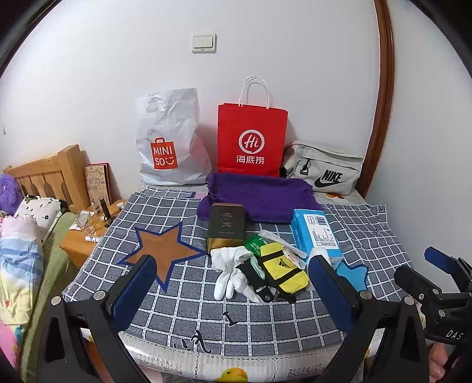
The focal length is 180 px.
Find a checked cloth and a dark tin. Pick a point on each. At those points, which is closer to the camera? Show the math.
Checked cloth: pixel (183, 298), depth ≈ 29.4 cm
Dark tin: pixel (226, 227), depth ≈ 37.3 cm
Compare the depths: 29.4 < 37.3
Answer: checked cloth
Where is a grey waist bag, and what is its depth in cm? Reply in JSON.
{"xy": [324, 169], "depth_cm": 60.3}
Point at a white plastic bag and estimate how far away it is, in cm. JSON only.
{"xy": [171, 141], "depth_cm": 48.7}
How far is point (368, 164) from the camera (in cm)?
69.9
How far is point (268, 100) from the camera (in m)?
0.600
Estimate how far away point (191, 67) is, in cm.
51.7
